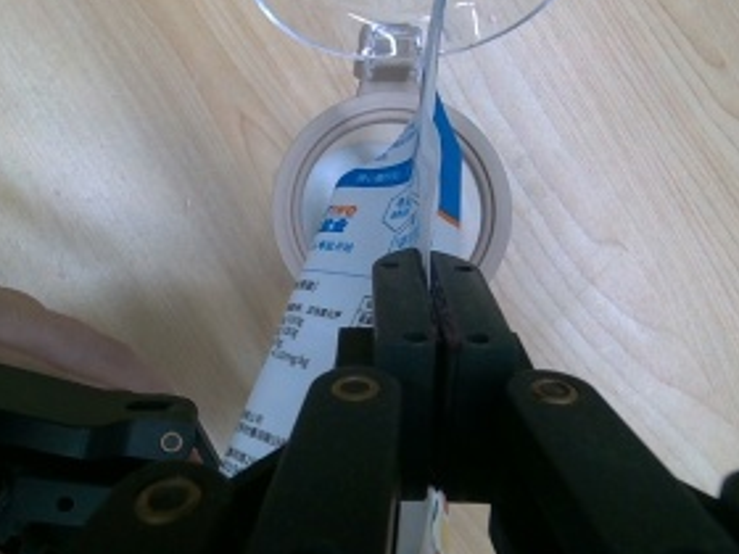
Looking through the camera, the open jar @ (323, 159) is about 18.7 cm away.
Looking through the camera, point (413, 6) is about 28.0 cm away.
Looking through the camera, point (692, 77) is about 28.9 cm away.
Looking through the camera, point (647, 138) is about 28.8 cm away.
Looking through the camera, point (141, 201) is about 27.2 cm away.
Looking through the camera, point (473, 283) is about 10.7 cm away.
